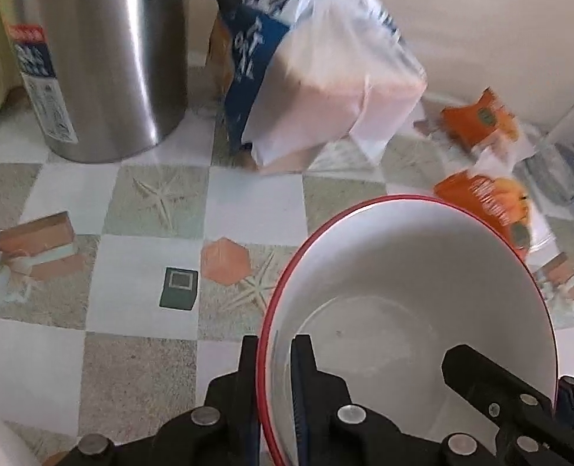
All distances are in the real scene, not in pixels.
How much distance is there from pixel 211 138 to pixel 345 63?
0.125 m

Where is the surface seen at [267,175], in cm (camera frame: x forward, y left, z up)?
(25.3, 1.4, 4.1)

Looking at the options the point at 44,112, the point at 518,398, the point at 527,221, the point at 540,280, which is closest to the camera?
the point at 518,398

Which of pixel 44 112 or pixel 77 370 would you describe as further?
pixel 44 112

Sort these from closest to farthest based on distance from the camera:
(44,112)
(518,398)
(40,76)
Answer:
(518,398) → (40,76) → (44,112)

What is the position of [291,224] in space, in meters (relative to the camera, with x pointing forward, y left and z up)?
(0.239, -0.003, 0.006)

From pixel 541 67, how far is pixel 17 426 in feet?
1.923

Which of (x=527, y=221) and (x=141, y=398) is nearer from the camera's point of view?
(x=141, y=398)

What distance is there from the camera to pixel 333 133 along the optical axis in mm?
205

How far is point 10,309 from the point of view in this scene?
0.170 m

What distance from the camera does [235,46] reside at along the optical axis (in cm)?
19.4

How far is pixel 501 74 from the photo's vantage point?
1.123 feet

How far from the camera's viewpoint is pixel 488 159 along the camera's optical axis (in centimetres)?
27.2

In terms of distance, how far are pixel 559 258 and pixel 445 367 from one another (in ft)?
0.845

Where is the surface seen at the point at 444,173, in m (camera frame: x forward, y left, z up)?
(0.298, -0.141, 0.054)

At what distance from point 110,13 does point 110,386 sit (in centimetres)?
20.5

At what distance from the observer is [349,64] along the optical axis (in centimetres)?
17.6

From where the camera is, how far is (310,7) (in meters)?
0.163

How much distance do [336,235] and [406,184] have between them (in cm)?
18.8

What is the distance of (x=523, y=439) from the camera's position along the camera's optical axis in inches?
2.70

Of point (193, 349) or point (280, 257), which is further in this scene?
point (280, 257)

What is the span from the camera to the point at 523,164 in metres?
0.345

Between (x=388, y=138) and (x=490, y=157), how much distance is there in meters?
0.117
